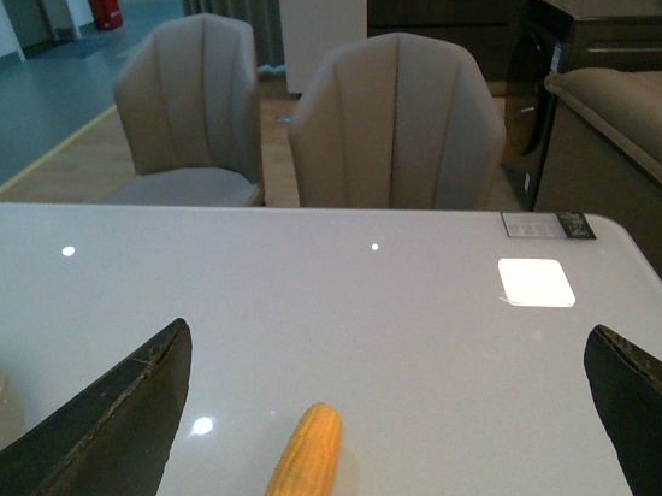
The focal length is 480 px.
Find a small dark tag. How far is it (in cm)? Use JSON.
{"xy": [547, 225], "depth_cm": 78.5}
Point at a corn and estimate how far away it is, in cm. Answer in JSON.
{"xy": [302, 462], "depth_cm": 37.2}
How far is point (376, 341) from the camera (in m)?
0.573
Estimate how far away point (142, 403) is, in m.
0.079
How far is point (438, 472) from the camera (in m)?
0.427
